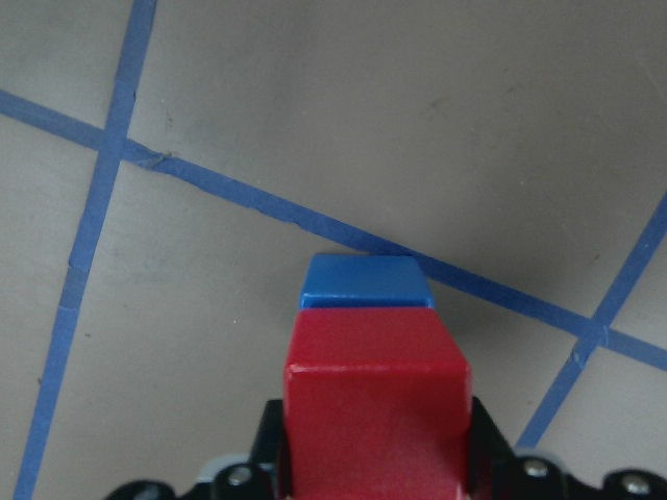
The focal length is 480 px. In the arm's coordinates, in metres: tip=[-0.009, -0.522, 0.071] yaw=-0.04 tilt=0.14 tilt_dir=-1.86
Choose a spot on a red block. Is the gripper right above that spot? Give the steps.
Red block: pixel (375, 401)
Where the gripper would land: (372, 427)
Gap right in the image: about 0.000 m
Gap up in the image: about 0.026 m
Image right, in the arm's axes = (cos(yaw), sin(yaw)) = (cos(-0.04), sin(-0.04)) = (0.999, -0.040)
Image up, in the arm's axes = (-sin(yaw), cos(yaw)) = (0.040, 0.999)
Move = gap right * image right + gap up * image up = 0.000 * (0.999, -0.040) + 0.026 * (0.040, 0.999) = (0.001, 0.026) m
Target = tip + move = (-0.009, -0.522) + (0.001, 0.026) = (-0.008, -0.496) m
Length of the move = sqrt(0.001^2 + 0.026^2) = 0.026 m
Lined up (within 0.02 m)? 0.026 >= 0.02, so no
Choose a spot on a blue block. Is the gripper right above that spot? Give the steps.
Blue block: pixel (364, 284)
Where the gripper would land: (372, 427)
Gap right in the image: about -0.002 m
Gap up in the image: about 0.039 m
Image right, in the arm's axes = (cos(yaw), sin(yaw)) = (cos(-0.04), sin(-0.04)) = (0.999, -0.040)
Image up, in the arm's axes = (-sin(yaw), cos(yaw)) = (0.040, 0.999)
Move = gap right * image right + gap up * image up = -0.002 * (0.999, -0.040) + 0.039 * (0.040, 0.999) = (0.000, 0.039) m
Target = tip + move = (-0.009, -0.522) + (0.000, 0.039) = (-0.009, -0.483) m
Length of the move = sqrt(0.000^2 + 0.039^2) = 0.039 m
Lined up (within 0.02 m)? 0.039 >= 0.02, so no
